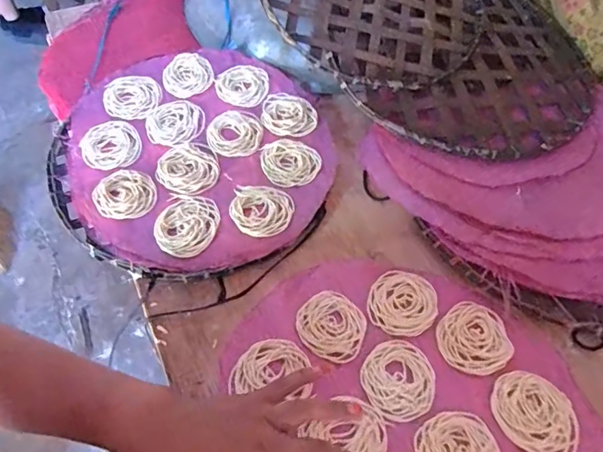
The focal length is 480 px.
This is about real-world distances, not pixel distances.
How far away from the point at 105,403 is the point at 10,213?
171.9 centimetres

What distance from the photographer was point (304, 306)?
1.729ft

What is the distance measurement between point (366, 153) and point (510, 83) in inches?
10.08

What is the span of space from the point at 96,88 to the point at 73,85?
0.167ft

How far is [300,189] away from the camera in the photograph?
609 mm

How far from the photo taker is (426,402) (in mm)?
481

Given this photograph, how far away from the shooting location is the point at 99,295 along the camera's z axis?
1.54 m

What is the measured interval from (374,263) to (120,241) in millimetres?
293

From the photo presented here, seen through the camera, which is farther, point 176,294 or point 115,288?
point 115,288

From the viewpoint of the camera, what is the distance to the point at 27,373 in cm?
36.4

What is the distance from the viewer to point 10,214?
177.2 cm

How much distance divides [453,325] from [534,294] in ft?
0.30

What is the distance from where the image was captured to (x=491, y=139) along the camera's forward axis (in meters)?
0.65

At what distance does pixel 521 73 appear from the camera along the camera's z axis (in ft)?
2.37

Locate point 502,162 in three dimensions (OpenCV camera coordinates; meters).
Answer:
(0.255, -0.084, 0.629)

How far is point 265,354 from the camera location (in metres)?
0.49

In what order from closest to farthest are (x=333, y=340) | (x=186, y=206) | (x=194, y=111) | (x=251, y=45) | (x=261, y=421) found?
(x=261, y=421) < (x=333, y=340) < (x=186, y=206) < (x=194, y=111) < (x=251, y=45)

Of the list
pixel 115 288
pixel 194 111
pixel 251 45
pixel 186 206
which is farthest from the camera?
pixel 115 288

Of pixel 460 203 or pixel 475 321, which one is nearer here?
pixel 475 321

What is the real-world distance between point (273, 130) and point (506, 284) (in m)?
0.34

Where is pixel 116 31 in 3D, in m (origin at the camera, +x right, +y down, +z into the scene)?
(-0.306, -0.320, 0.744)

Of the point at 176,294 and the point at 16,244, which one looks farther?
the point at 16,244

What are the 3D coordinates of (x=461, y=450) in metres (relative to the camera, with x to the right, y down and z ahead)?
(0.141, 0.199, 0.460)
